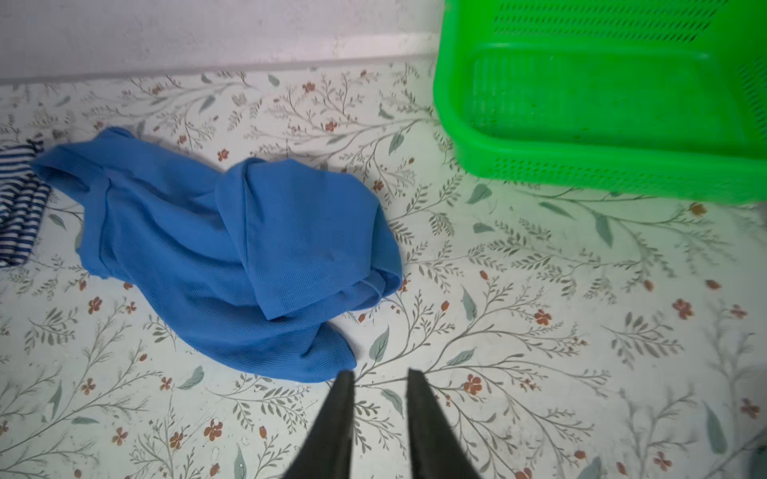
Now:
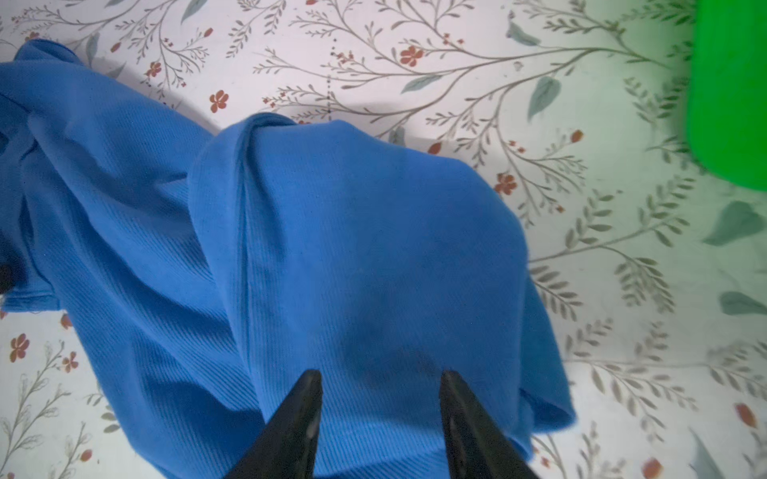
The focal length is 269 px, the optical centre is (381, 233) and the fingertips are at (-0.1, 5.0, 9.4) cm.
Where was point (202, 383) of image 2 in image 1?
[219, 295]
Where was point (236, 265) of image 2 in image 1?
[241, 224]
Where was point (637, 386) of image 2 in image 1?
[439, 270]
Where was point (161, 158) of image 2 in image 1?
[192, 185]
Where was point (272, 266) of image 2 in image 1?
[258, 224]
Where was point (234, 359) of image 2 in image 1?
[237, 277]
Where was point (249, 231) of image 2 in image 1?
[247, 210]
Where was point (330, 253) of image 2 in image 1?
[284, 215]
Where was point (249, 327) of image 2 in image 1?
[247, 250]
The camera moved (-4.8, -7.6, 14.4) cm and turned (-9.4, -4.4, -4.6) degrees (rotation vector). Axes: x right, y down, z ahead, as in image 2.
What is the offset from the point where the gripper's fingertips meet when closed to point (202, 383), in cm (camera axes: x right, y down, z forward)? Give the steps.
In image 1: (219, 295)
Lens distortion: small
Corrected for the turn = (219, 295) rotated by (9.4, 4.4, 4.6) degrees = (246, 237)
Shift in y = 237 - 383 = -146 px
Pixels from centre = 237 - 233 = 4 px
Depth = (focal length × move down - pixels from centre × move ahead) / shift = (269 × (-7.6) - 4 × 14.4) / (-146) = (-2044.4 - 57.6) / (-146) = -2102 / (-146) = 14.4 cm
Right of the camera ≈ -9.6 cm
Down from the camera ≈ 7.6 cm
From the fingertips = (right, down, depth) - fingertips = (-9.6, 7.6, 14.4) - (-0.1, 5.0, 9.4) = (-9.5, 2.6, 5.0) cm
Would closing now pinch that exact spot? no
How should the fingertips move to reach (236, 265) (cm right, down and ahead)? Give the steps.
In image 1: (241, 224)
Lens distortion: small
Corrected for the turn = (241, 224) rotated by (9.4, 4.4, 4.6) degrees = (266, 170)
Shift in y = 170 - 265 = -95 px
Pixels from centre = 170 - 233 = -63 px
Depth = (focal length × move down - pixels from centre × move ahead) / shift = (269 × (-7.6) - (-63) × 14.4) / (-95) = (-2044.4 - (-907.2)) / (-95) = -1137.2 / (-95) = 12.0 cm
Right of the camera = (x - centre x) × depth / focal length = (236 - 381) × 12.0 / 269 = -6.5 cm
Down from the camera = (y - centre y) × depth / focal length = (265 - 233) × 12.0 / 269 = 1.4 cm
From the fingertips = (right, down, depth) - fingertips = (-6.5, 1.4, 12.0) - (-0.1, 5.0, 9.4) = (-6.4, -3.6, 2.6) cm
Would closing now pinch that exact spot? no
